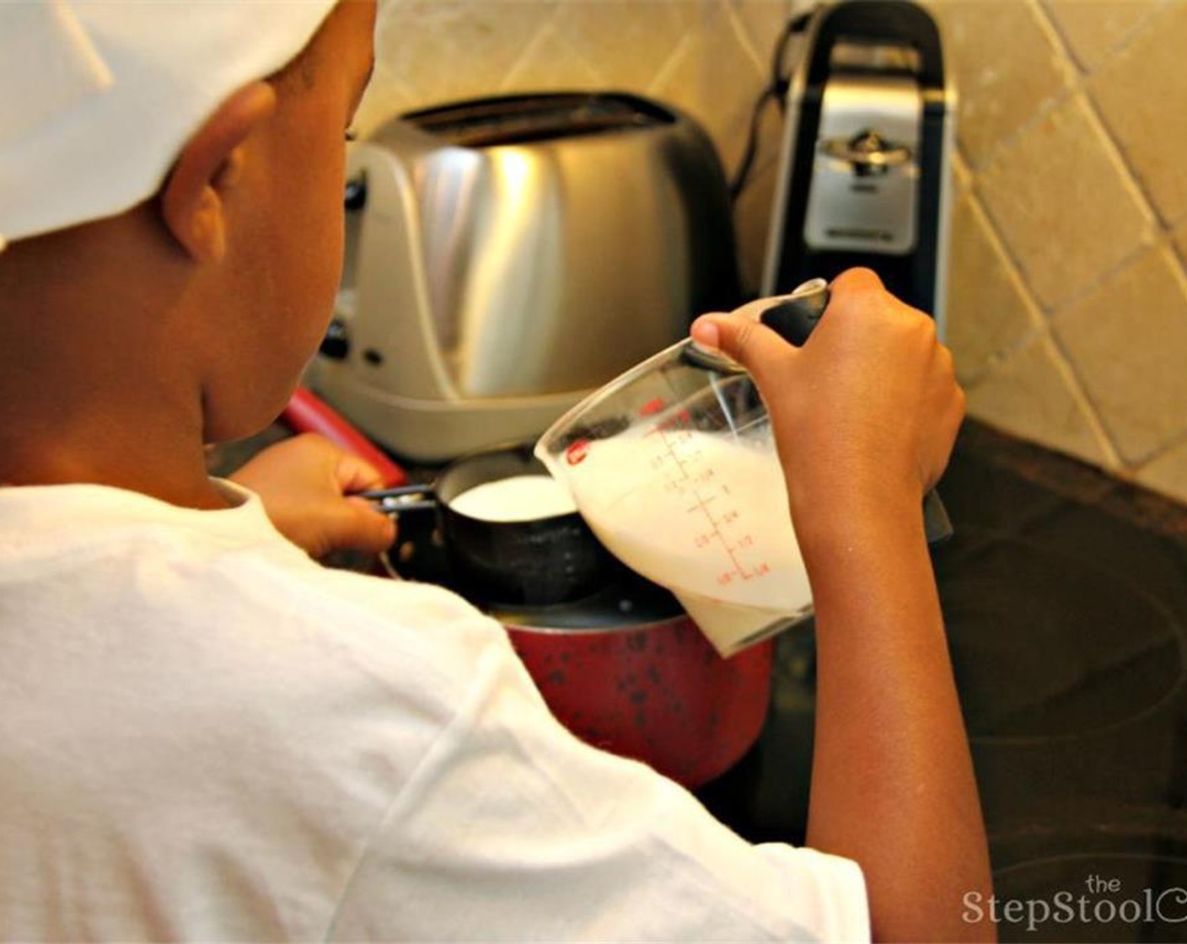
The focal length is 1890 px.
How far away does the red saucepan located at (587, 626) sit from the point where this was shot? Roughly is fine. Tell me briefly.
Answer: Maybe 844 mm.
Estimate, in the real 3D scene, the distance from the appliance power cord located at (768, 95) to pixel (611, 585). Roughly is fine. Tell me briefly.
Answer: They're about 536 mm apart.
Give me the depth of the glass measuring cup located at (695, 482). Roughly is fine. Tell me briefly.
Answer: Looks like 801 mm.
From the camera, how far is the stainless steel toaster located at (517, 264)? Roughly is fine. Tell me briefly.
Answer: It's 1097 mm away.
